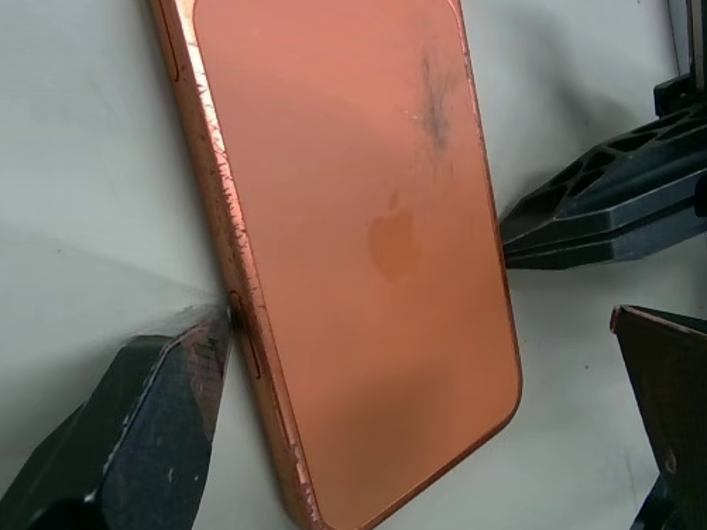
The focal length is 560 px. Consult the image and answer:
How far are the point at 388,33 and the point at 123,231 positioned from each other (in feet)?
0.206

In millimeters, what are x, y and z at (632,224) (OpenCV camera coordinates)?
(67, -10, 133)

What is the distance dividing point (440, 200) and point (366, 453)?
55 mm

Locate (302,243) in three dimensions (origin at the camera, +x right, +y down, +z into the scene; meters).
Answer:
(-0.009, -0.004, 0.098)

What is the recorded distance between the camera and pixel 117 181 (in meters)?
0.087

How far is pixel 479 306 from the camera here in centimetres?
12.8

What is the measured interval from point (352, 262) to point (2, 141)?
0.058 metres

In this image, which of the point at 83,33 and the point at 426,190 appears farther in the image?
the point at 426,190

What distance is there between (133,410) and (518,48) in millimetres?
134

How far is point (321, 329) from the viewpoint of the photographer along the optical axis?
0.100 meters

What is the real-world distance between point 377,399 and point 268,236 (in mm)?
39

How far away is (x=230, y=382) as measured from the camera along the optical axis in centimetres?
9.8

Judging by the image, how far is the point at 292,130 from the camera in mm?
96

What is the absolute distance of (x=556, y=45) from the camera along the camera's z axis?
0.164 meters

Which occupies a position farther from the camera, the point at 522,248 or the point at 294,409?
the point at 522,248

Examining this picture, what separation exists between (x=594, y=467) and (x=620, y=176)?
0.324 ft

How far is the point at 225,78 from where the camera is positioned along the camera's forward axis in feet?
0.292

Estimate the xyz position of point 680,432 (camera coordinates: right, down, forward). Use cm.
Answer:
(4.9, 2.5, 8.1)

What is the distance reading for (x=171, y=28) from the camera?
87 mm

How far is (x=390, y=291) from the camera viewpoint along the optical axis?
0.110 meters
